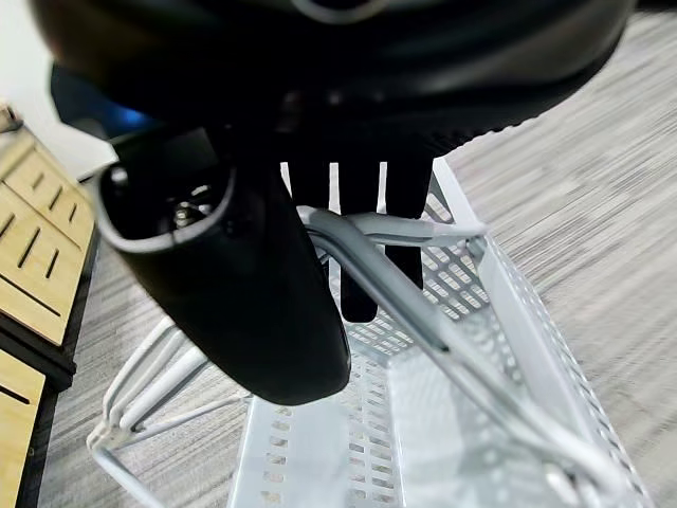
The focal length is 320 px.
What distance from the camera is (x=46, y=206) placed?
1.347 m

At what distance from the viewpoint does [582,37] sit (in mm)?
51

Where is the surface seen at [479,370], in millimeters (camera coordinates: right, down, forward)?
(46, 35, 104)

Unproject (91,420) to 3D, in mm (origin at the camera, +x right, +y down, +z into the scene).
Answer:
(-701, 448, 904)

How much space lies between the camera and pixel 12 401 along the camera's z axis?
0.780m

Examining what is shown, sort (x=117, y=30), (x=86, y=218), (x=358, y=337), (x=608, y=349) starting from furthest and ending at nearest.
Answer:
(x=86, y=218)
(x=608, y=349)
(x=358, y=337)
(x=117, y=30)

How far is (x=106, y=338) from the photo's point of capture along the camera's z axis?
45.71 inches

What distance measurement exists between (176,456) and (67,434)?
1.357 feet

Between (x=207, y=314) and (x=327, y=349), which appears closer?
(x=207, y=314)

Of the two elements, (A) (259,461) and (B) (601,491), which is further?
(A) (259,461)

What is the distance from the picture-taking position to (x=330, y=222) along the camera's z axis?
3.56 inches

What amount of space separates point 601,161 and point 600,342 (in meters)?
0.695

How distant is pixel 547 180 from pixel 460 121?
1188 millimetres

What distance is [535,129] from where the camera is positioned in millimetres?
1282

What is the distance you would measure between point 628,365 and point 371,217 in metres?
0.728

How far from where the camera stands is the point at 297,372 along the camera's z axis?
0.080 meters

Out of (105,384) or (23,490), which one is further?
(105,384)

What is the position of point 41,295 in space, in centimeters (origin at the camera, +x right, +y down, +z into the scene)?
(-96.8, 10.6, 103.8)

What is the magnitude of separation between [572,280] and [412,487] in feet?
2.187

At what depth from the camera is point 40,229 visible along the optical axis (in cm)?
122.9

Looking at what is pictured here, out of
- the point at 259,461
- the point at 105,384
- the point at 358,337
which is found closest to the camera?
the point at 259,461

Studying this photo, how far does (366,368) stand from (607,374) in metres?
0.506

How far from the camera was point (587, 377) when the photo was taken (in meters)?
0.584
